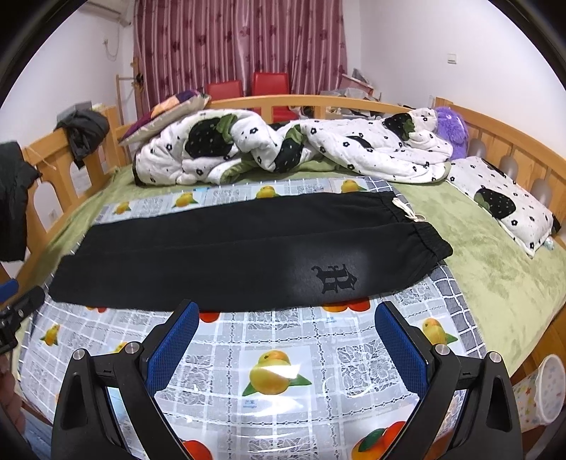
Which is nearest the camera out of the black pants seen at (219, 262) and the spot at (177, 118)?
black pants seen at (219, 262)
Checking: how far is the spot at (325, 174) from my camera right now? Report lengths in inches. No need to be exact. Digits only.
29
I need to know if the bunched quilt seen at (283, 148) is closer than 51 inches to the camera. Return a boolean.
true
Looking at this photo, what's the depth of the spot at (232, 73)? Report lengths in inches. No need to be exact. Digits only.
68
